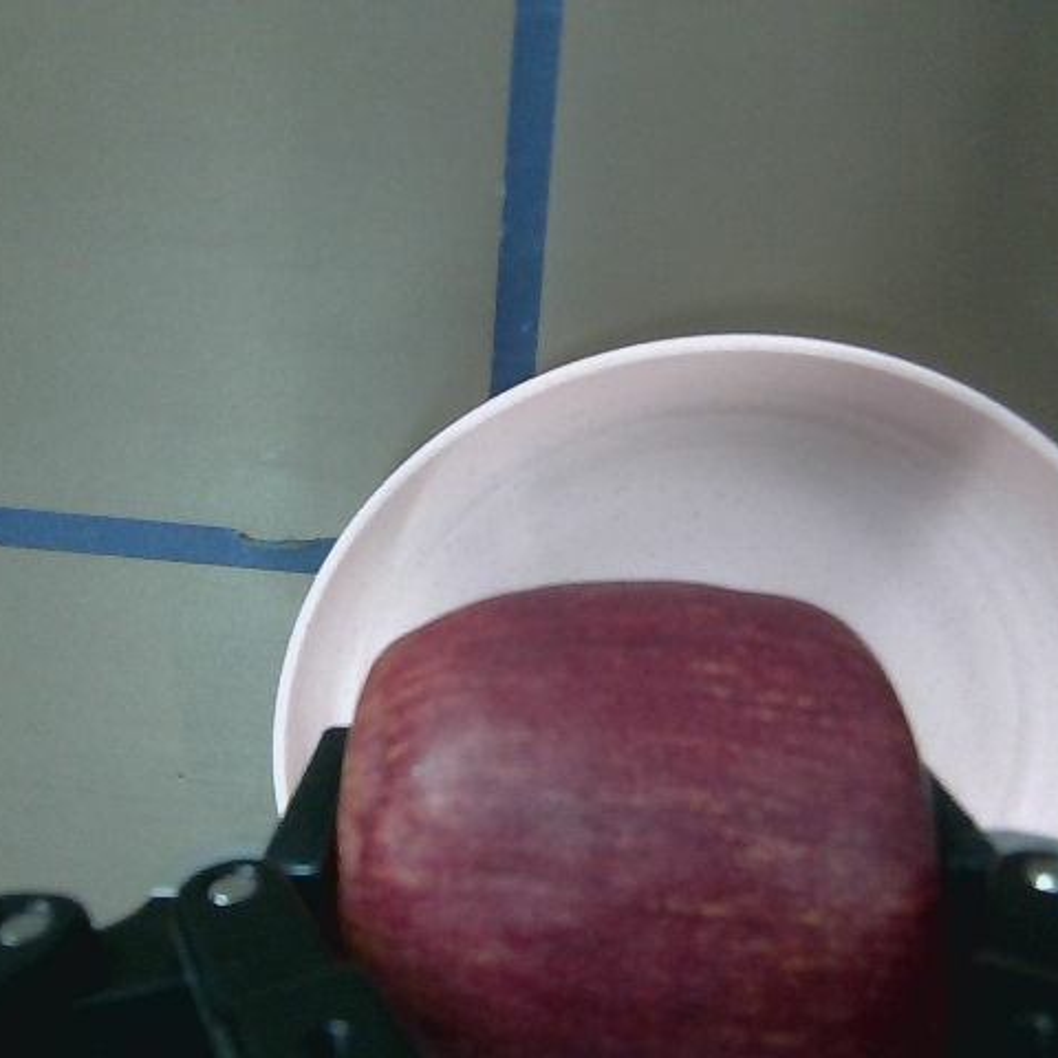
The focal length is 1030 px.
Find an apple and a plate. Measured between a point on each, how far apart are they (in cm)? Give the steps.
Apple: pixel (633, 805), depth ≈ 10.8 cm
Plate: pixel (845, 479), depth ≈ 22.2 cm
Difference in the image plane ≈ 6.9 cm
Depth difference = 22.2 − 10.8 = 11.4 cm
Straight-line distance = √(difference in the image plane² + depth difference²) = √(6.9² + 11.4²) = 13.3 cm
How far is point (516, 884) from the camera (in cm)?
10.6
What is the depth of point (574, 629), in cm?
12.4
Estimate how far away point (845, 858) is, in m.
0.110
